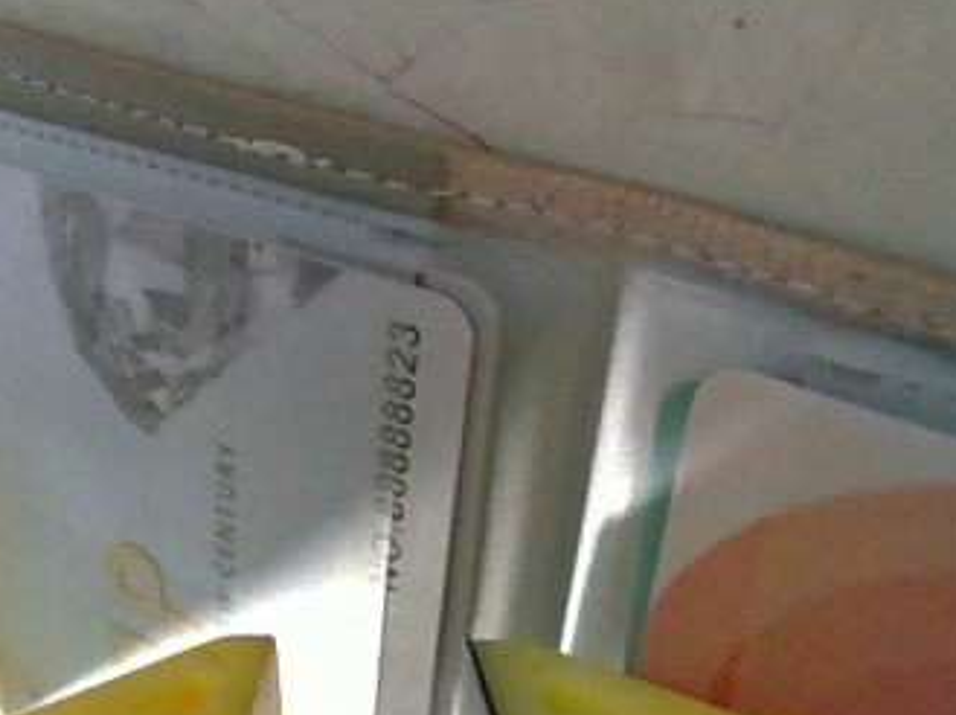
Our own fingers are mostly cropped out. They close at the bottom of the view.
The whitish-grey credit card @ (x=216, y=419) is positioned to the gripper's left.
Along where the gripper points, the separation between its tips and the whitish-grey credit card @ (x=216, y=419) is 2 cm.
